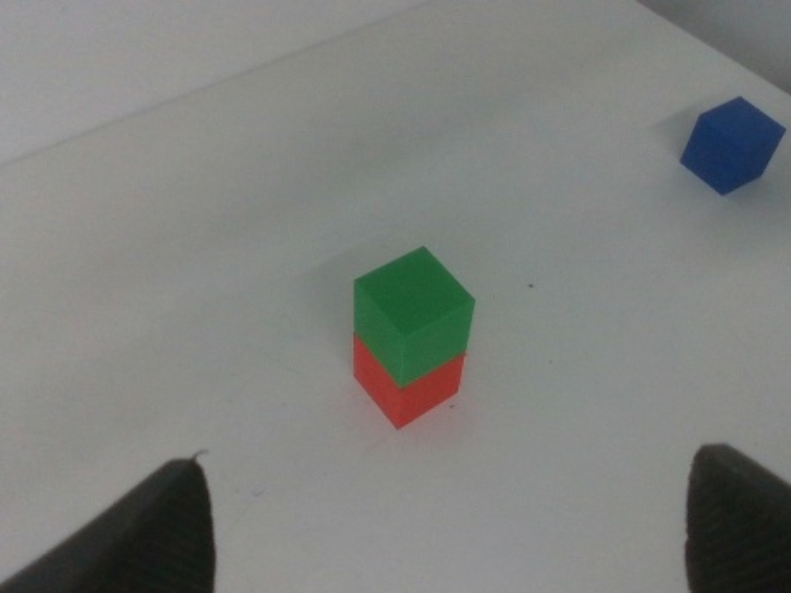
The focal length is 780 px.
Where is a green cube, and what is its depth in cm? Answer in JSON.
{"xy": [412, 302], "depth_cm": 43.6}
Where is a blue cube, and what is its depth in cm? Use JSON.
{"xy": [738, 135], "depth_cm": 61.5}
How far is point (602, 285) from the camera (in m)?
0.591
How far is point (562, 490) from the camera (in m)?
0.486
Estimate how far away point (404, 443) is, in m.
0.501
